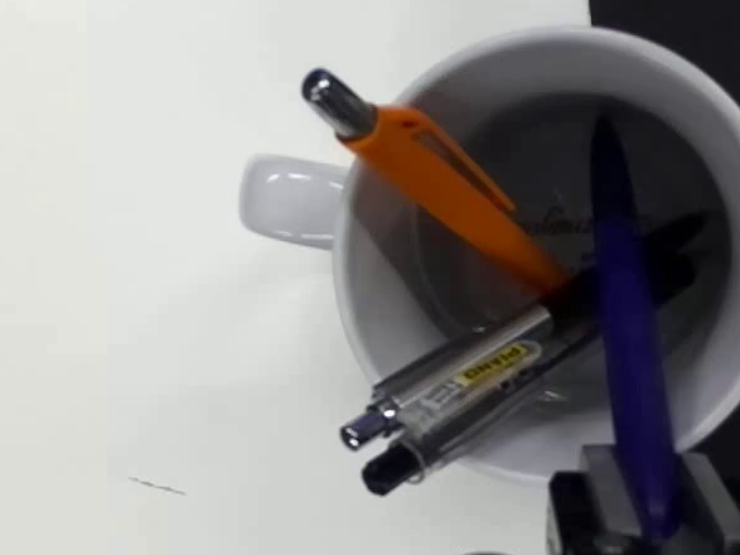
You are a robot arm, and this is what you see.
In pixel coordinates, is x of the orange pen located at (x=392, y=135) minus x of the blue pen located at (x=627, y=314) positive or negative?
negative
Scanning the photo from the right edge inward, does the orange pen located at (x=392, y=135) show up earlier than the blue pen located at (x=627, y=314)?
no
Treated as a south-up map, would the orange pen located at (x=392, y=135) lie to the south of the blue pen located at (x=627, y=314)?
yes
